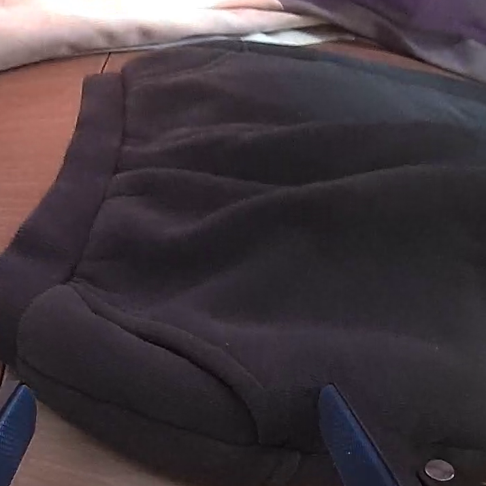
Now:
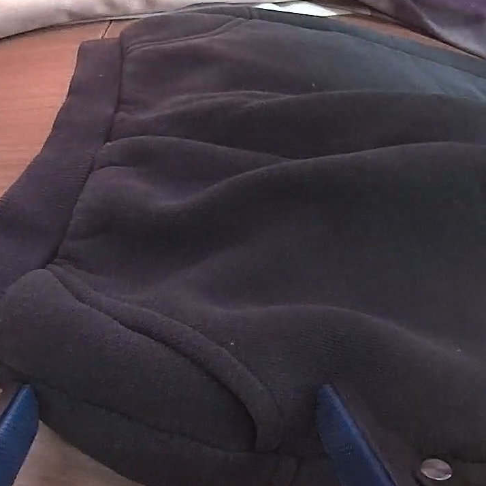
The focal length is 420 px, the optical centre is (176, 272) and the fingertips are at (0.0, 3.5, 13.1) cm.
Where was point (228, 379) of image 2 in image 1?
[233, 382]
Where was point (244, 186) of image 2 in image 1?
[241, 212]
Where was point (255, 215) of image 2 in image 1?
[249, 239]
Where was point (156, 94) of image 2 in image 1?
[158, 128]
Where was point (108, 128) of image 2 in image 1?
[116, 160]
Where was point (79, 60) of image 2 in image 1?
[84, 95]
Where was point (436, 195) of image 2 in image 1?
[410, 217]
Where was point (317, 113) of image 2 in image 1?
[306, 142]
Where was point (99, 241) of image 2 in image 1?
[112, 262]
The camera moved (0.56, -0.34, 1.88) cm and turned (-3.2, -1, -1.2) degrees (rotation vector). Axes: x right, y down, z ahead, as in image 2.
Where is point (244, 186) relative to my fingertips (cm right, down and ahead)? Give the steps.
Same point in image 1: (241, 212)
Lens distortion: small
Without the rotation = (241, 212) rotated by (3.2, 1, 1.2) degrees = (251, 189)
Parallax in x = 251 - 244 = 7 px, too small to triangulate
Estimated depth ≈ 14.2 cm
Right of the camera = (x - centre x) × depth / focal length = (244 - 176) × 14.2 / 420 = 2.3 cm
Down from the camera = (y - centre y) × depth / focal length = (186 - 272) × 14.2 / 420 = -2.9 cm
From the fingertips = (right, down, depth) - fingertips = (2.3, -2.9, 14.2) - (0.0, 3.5, 13.1) = (2.3, -6.4, 1.1) cm
Between the fingers? no
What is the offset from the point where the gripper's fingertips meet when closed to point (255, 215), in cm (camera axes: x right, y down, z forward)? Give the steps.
Same point in image 1: (249, 239)
Lens distortion: small
Without the rotation = (249, 239) rotated by (3.2, 1, 1.2) degrees = (258, 217)
Parallax in x = 258 - 255 = 3 px, too small to triangulate
Estimated depth ≈ 14.0 cm
Right of the camera = (x - centre x) × depth / focal length = (255 - 176) × 14.0 / 420 = 2.6 cm
Down from the camera = (y - centre y) × depth / focal length = (215 - 272) × 14.0 / 420 = -1.9 cm
From the fingertips = (right, down, depth) - fingertips = (2.6, -1.9, 14.0) - (0.0, 3.5, 13.1) = (2.6, -5.4, 0.9) cm
Between the fingers? no
